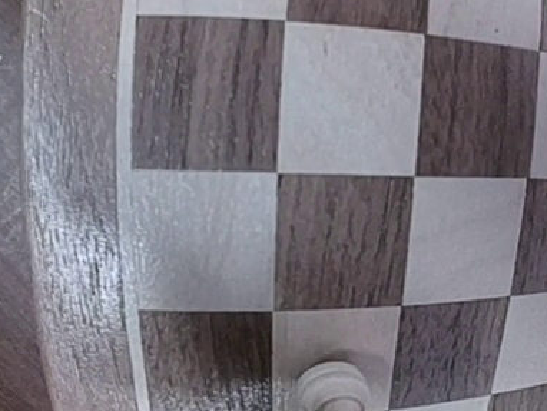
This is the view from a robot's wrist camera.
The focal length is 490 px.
Q: Calculate the distance from point [36, 344] to point [261, 248].
Options: 0.76 meters | 0.08 meters | 0.17 meters | 0.36 meters
A: 0.08 meters
Q: Work out how far point [403, 258] is from point [539, 226].
Options: 0.04 meters | 0.08 meters
A: 0.04 meters
Q: I'd like to know which is nearer the camera: point [36, 344] or point [73, 239].
Options: point [73, 239] | point [36, 344]
A: point [73, 239]
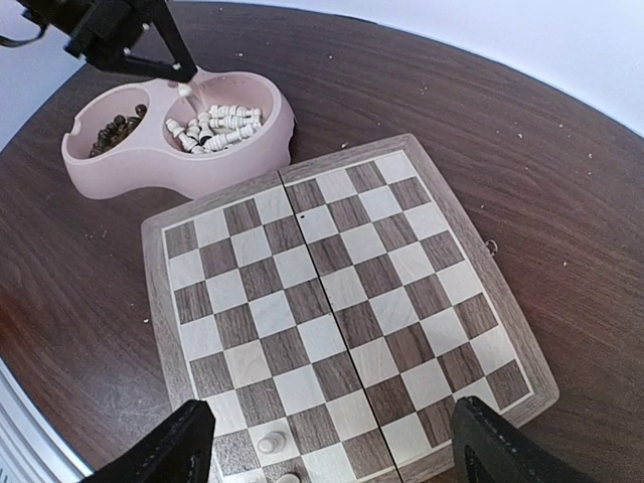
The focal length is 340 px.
Q: Calculate the distance from point [250, 141] to point [165, 168].
Options: 0.10 meters | 0.15 meters
A: 0.10 meters
Q: Work out how far point [201, 273] is from point [247, 126].
Options: 0.11 meters | 0.07 meters | 0.17 meters
A: 0.17 meters
Q: I'd like to know which is nearer the camera: point [201, 273] or point [352, 123].
Options: point [201, 273] | point [352, 123]
A: point [201, 273]
